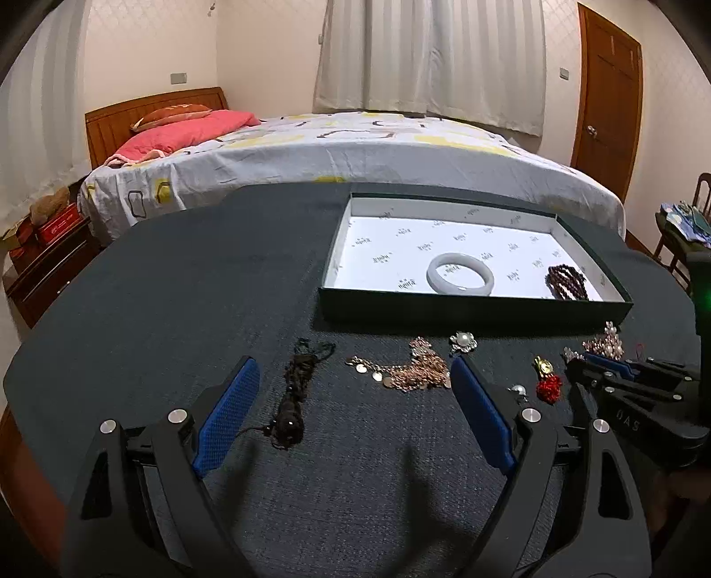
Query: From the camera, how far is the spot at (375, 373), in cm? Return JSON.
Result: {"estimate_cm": 18.3}
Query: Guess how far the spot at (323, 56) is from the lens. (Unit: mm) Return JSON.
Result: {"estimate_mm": 1416}
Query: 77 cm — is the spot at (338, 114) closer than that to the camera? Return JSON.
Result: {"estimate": false}
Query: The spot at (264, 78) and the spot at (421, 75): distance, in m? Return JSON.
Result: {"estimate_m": 1.183}
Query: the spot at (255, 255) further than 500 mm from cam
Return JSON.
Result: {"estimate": false}
